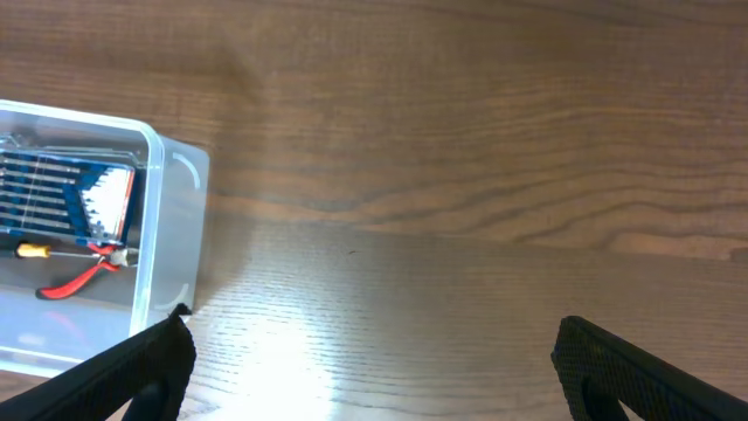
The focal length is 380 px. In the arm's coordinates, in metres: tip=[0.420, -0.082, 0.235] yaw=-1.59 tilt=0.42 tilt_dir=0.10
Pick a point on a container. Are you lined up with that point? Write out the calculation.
Container: pixel (55, 332)
Going straight down, the gripper lands at: (385, 243)
Offset right in the image ≈ -0.321 m
Offset up in the image ≈ -0.092 m
Image right, in the arm's axes = (cos(yaw), sin(yaw)) = (cos(-1.59), sin(-1.59)) = (-0.019, -1.000)
Image up, in the arm's axes = (-sin(yaw), cos(yaw)) = (1.000, -0.019)
Move = offset right * image right + offset up * image up = -0.321 * (-0.019, -1.000) + (-0.092) * (1.000, -0.019) = (-0.086, 0.323) m
Goal = tip + move = (0.420, -0.082) + (-0.086, 0.323) = (0.334, 0.241) m
Distance to move = sqrt((-0.086)^2 + 0.323^2) = 0.334 m
Lined up (within 0.02 m)? 0.334 >= 0.02, so no
